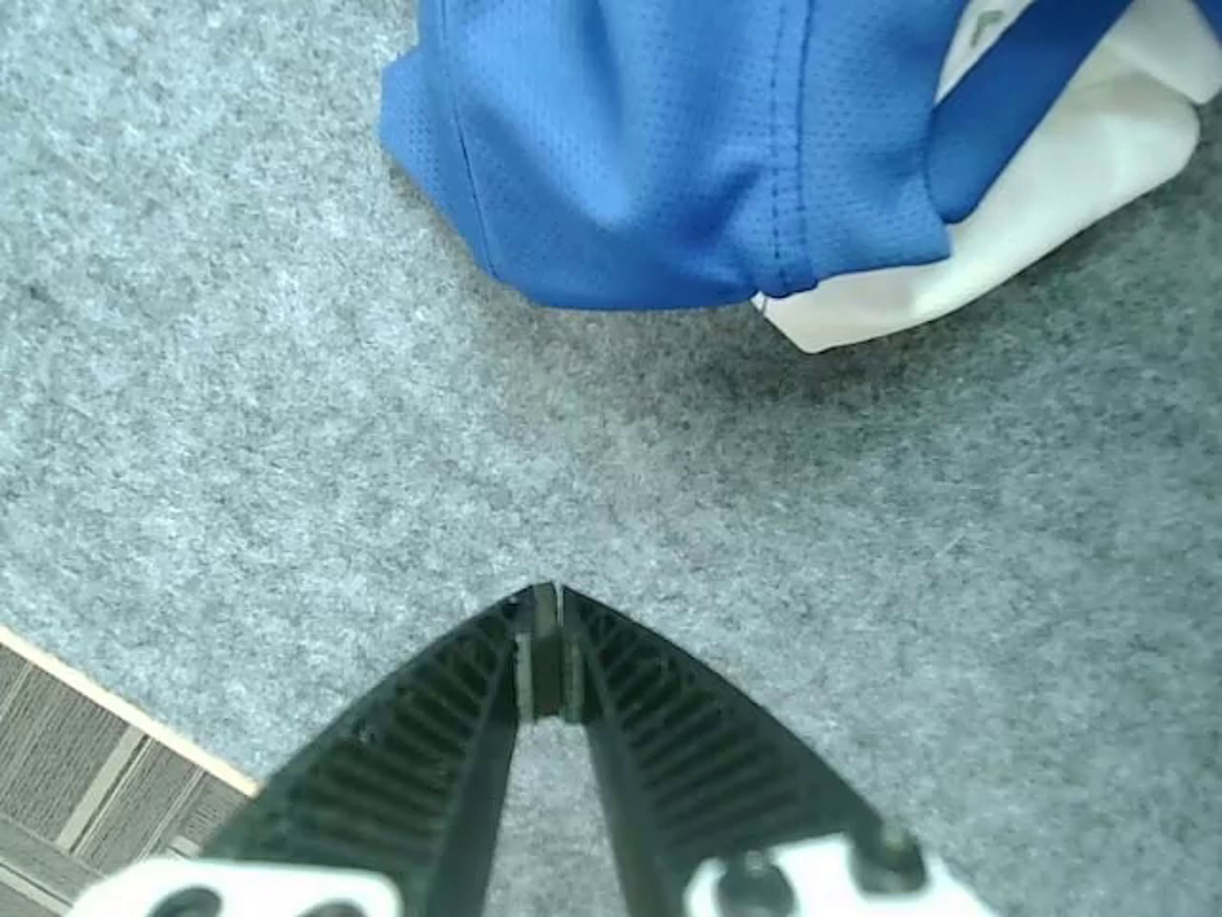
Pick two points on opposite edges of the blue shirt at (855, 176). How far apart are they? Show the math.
Physical span ≈ 13.4 cm
Opposite edges: (411, 176), (1175, 176)
Apparent span = 1175 − 411 = 764 px
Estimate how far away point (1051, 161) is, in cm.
13.9
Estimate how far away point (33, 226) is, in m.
0.176
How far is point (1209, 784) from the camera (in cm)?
19.6
